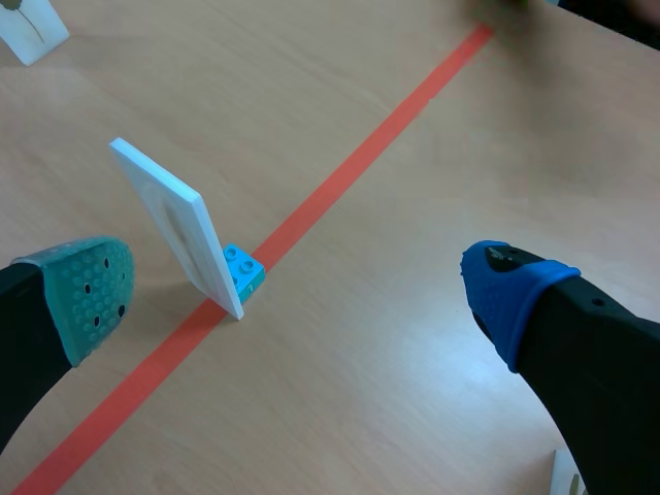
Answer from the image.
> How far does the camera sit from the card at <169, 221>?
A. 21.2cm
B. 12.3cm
A
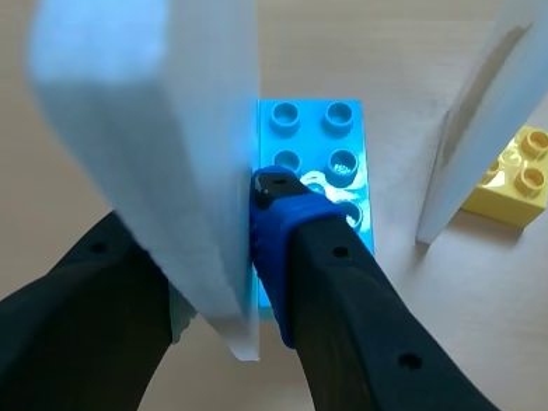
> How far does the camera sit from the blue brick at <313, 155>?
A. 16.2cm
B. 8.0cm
A
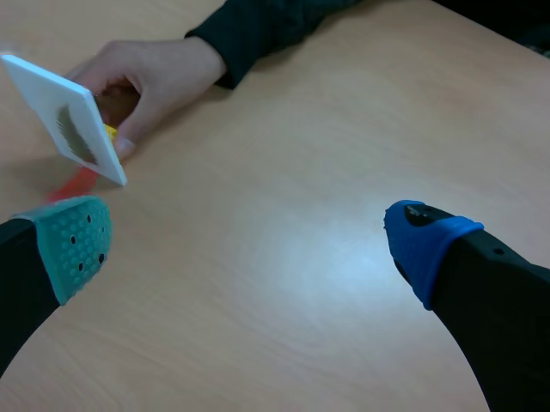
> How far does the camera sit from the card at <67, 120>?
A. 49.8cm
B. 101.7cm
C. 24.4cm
C
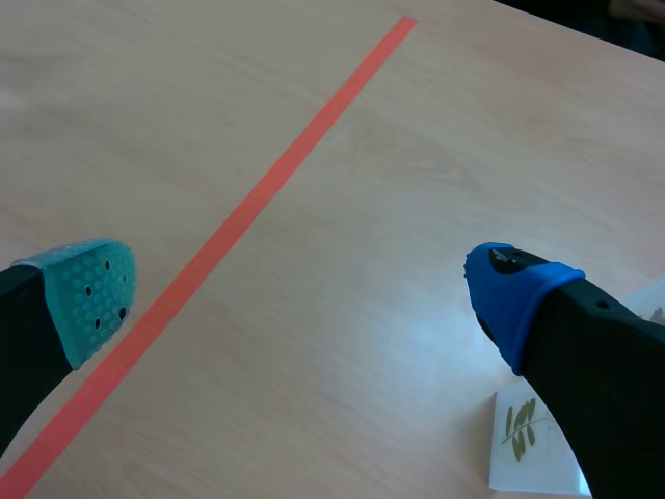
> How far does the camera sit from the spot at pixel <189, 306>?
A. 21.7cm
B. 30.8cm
B
